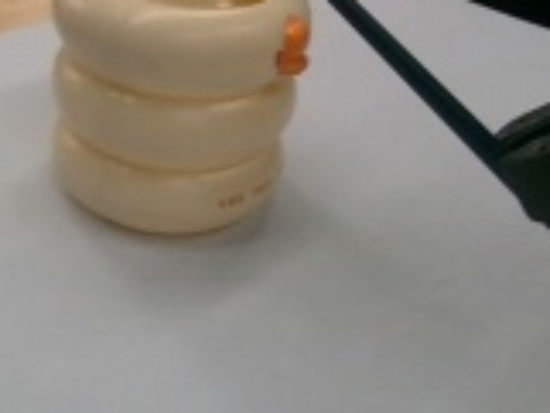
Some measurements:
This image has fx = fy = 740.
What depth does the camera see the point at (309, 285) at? 30.3 centimetres or so.
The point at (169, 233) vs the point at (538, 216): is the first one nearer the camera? No
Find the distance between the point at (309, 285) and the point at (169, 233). 5.9 centimetres or so.
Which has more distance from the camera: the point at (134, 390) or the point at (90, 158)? I think the point at (90, 158).
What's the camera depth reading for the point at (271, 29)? About 26.6 centimetres.
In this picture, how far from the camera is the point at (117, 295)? Estimated at 27.8 centimetres.
